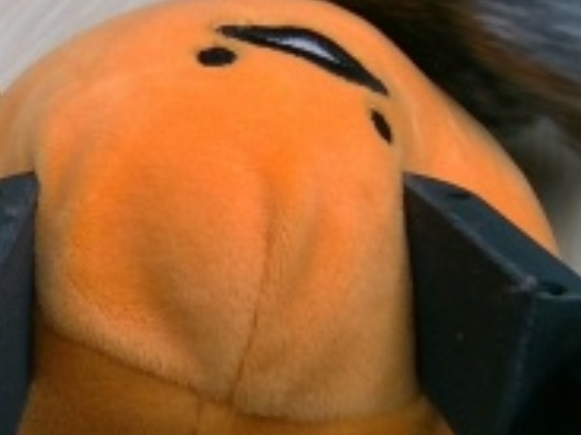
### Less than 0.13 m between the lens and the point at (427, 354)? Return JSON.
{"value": true}

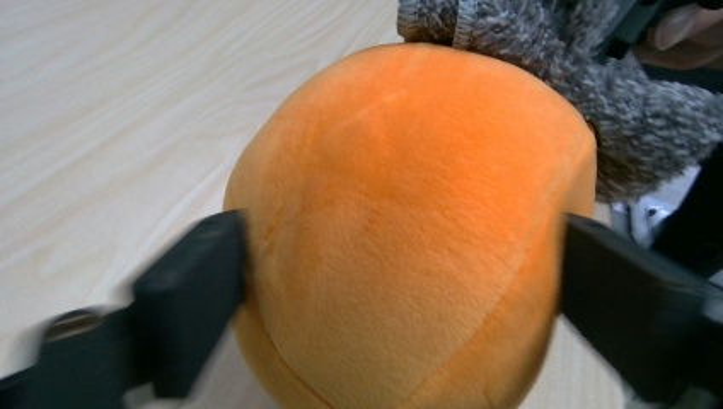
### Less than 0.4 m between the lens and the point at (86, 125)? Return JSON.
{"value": true}

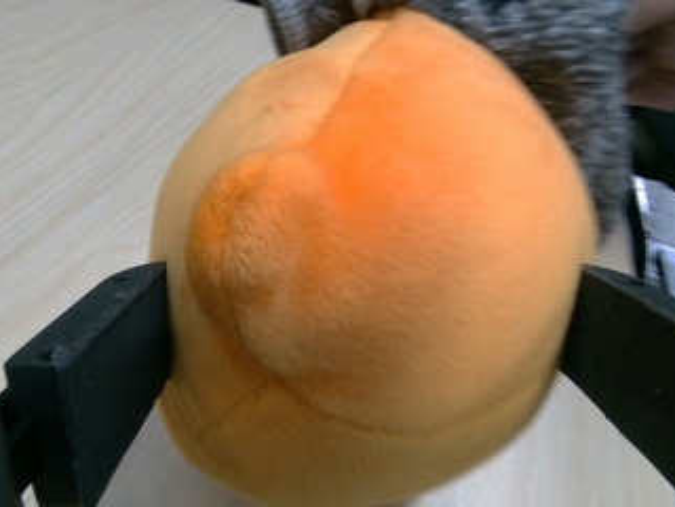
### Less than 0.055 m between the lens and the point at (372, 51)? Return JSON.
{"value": false}

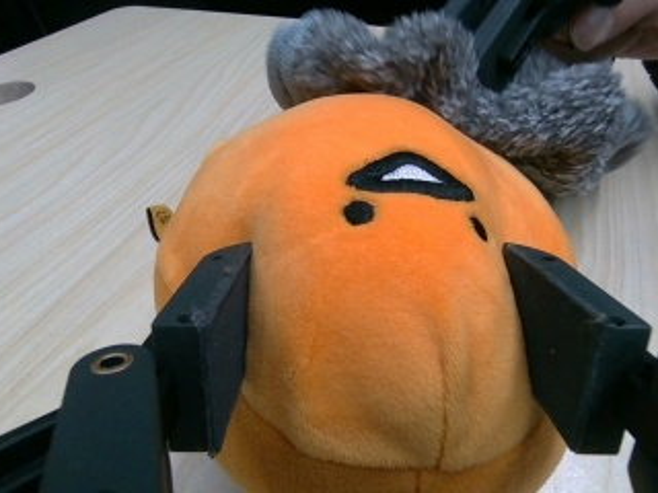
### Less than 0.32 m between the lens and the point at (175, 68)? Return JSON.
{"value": false}

